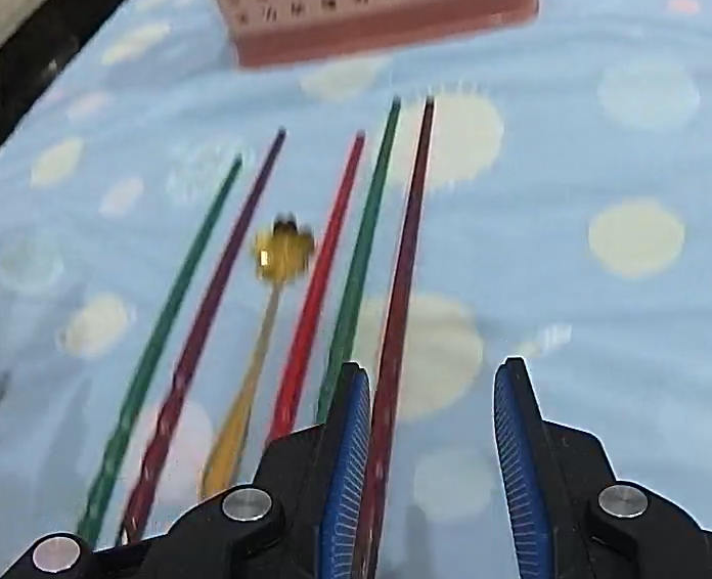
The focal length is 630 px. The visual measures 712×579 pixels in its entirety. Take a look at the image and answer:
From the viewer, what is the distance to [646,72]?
0.257 metres

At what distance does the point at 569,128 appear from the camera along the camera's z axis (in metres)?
0.252

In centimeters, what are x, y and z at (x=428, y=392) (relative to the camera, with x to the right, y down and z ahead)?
(2.3, 3.4, 20.4)

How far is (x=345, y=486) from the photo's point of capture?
0.091 meters

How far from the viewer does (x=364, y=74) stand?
32.4 centimetres

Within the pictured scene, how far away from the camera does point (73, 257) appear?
0.311 m

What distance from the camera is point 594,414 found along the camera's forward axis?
17.9cm

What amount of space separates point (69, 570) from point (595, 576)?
2.55 inches

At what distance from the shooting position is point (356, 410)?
0.357 feet

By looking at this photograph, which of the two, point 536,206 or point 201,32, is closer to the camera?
point 536,206

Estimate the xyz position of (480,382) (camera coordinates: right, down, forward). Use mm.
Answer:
(39, 30, 200)

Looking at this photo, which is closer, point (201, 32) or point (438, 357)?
point (438, 357)

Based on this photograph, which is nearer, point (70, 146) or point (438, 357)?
point (438, 357)

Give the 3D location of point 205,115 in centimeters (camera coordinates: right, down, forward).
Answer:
(-8.9, -9.9, 35.1)

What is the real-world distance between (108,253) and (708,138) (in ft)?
0.925

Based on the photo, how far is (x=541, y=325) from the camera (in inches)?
8.02

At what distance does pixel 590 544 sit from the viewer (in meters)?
0.073

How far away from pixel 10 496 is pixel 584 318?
0.782ft

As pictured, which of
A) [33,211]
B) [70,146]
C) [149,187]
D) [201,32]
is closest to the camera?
[149,187]

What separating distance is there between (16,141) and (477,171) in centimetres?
35.8

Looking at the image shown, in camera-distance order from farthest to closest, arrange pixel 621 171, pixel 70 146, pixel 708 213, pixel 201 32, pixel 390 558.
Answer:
pixel 201 32
pixel 70 146
pixel 621 171
pixel 708 213
pixel 390 558

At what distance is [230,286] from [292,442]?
0.169 m

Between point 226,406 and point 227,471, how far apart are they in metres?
0.028
